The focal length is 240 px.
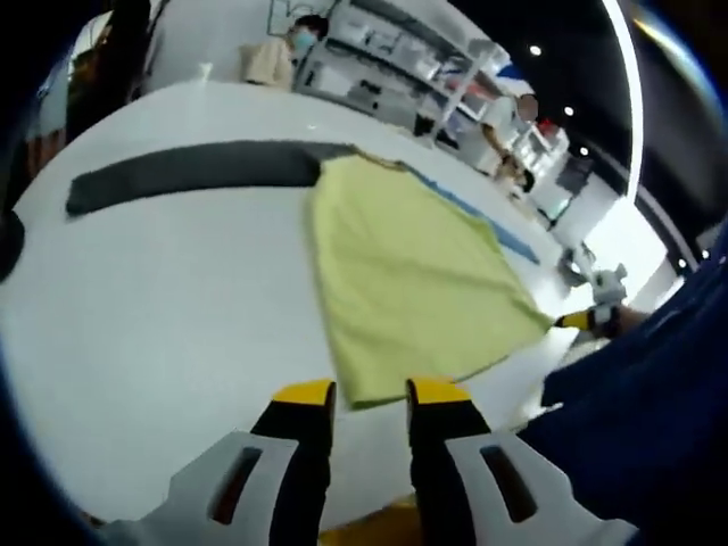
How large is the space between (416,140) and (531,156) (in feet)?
12.453

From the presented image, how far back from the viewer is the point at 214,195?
0.182 m

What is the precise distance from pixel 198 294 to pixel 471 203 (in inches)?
25.24

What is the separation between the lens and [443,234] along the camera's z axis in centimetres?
33.1

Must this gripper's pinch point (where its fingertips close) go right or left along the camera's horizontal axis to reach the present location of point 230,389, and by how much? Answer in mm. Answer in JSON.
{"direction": "left", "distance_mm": 68}

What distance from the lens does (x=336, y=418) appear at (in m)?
0.115

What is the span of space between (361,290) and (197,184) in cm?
18.6

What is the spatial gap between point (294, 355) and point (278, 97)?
2.757 feet

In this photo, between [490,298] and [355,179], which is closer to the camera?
[490,298]

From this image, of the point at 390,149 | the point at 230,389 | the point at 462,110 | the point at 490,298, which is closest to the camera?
the point at 230,389

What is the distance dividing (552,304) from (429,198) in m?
0.354

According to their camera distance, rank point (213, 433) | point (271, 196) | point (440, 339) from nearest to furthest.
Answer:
1. point (213, 433)
2. point (440, 339)
3. point (271, 196)

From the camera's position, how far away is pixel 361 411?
0.124m

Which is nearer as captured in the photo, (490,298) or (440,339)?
(440,339)

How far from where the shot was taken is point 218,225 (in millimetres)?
163

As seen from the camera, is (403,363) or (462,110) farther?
(462,110)

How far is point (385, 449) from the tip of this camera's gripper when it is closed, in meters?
0.053

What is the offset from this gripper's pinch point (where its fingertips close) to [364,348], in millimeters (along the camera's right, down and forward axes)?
(-1, -2, 28)

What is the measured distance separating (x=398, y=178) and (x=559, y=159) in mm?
5421

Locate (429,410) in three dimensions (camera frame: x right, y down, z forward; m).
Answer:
(0.022, 0.050, 0.076)

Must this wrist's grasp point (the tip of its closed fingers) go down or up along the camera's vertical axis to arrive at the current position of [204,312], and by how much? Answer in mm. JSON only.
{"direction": "up", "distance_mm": 28}

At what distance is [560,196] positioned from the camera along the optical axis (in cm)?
341.5

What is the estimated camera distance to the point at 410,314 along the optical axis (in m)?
0.193

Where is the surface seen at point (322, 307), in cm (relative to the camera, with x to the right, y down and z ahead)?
(-3.2, 2.3, 16.2)

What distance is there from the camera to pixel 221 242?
0.155 metres

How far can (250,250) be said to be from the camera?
6.46 inches

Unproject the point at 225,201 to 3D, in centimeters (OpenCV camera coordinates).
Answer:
(-13.0, -6.5, 18.4)
